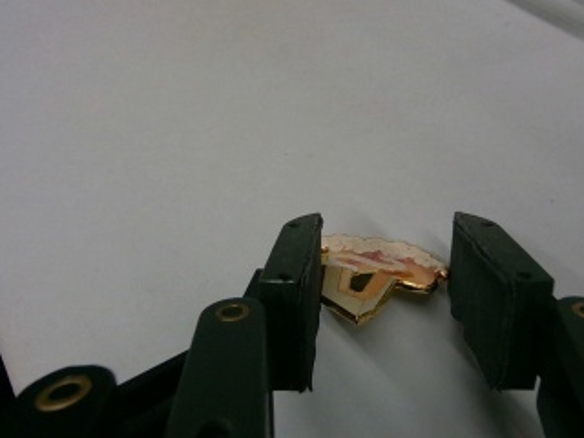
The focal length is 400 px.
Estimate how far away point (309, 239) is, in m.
0.086
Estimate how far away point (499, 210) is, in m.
0.123
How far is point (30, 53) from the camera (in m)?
0.188
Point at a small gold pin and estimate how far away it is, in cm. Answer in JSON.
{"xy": [375, 267], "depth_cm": 9.4}
